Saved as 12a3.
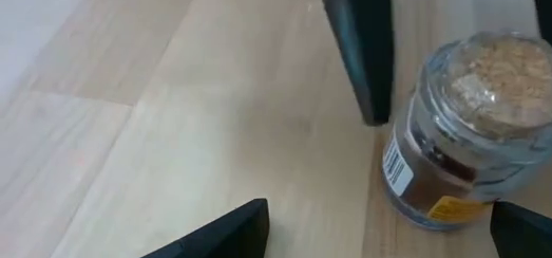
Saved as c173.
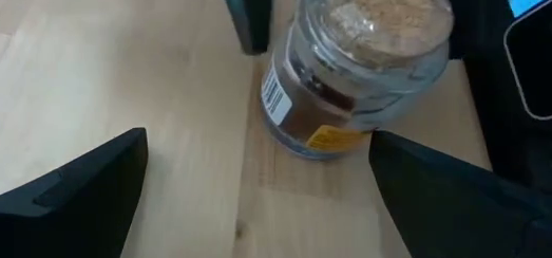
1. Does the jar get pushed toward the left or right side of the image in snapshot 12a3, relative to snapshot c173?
Right
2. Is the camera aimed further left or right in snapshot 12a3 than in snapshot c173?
Left
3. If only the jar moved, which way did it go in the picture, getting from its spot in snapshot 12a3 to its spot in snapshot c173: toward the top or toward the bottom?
Toward the top
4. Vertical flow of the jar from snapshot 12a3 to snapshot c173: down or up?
Up
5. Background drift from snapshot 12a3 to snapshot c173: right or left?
Left
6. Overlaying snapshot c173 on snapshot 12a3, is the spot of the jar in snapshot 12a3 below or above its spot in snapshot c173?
Below
